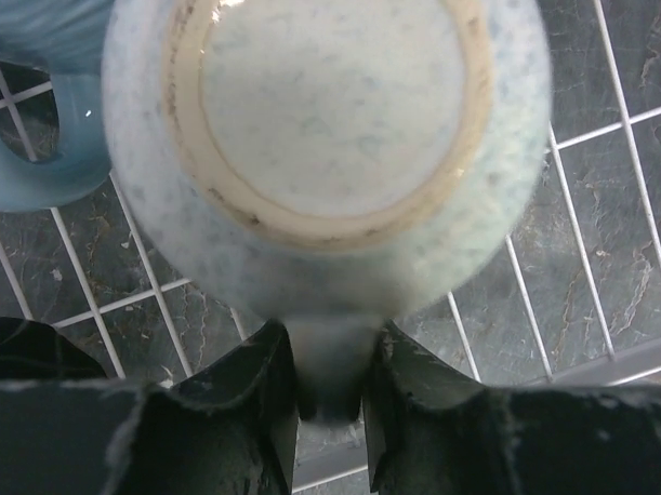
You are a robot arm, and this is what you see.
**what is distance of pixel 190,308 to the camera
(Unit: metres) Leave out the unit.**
0.207

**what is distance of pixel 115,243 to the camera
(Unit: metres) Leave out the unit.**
0.204

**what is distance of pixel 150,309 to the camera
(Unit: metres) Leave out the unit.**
0.208

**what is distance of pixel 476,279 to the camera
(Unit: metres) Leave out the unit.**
0.202

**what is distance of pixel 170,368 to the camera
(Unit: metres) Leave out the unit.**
0.212

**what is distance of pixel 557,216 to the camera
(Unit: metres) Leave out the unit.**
0.197

